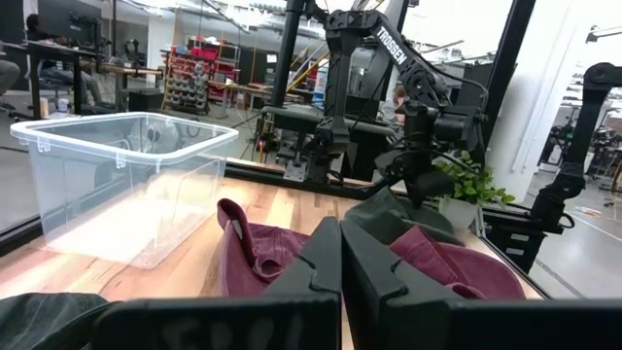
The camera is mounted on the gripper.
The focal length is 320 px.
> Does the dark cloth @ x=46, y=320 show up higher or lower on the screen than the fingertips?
lower
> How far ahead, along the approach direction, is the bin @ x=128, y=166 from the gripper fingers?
24.5 cm
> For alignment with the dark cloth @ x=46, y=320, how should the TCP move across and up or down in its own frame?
22.6 cm to the left / 13.8 cm down
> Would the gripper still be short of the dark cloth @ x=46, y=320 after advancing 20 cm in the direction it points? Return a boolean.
false
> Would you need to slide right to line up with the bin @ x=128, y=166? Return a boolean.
false
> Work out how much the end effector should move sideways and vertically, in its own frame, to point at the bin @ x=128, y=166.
22.4 cm to the left / 5.6 cm down
